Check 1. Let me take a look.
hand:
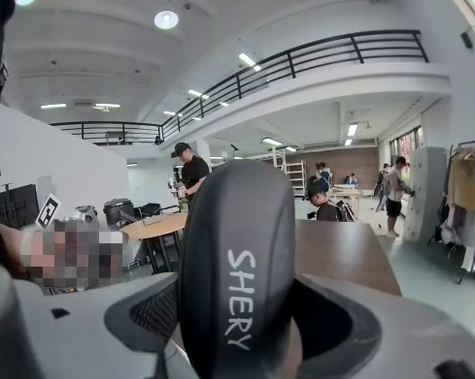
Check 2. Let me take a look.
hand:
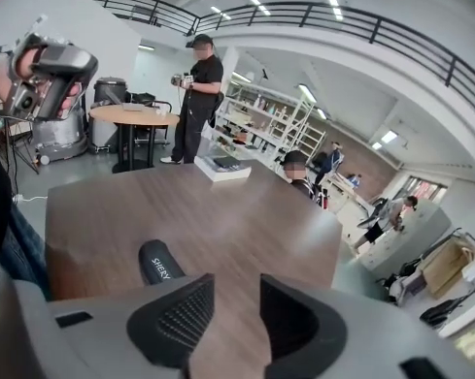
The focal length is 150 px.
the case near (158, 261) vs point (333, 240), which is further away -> point (333, 240)
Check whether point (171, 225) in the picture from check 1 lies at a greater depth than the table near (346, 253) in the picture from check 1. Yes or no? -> yes
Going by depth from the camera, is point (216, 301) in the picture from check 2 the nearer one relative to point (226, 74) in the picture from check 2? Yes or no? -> yes
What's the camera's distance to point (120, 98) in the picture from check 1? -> 4.53m
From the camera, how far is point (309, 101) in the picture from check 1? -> 2.18m
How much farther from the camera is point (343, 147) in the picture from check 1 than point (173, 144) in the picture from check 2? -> 2.55m
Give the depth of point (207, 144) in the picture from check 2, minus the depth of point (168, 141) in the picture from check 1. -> -1.15m
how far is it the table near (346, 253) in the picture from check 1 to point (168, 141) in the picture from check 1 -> 5.44m
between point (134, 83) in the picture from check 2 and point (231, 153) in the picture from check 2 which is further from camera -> point (134, 83) in the picture from check 2
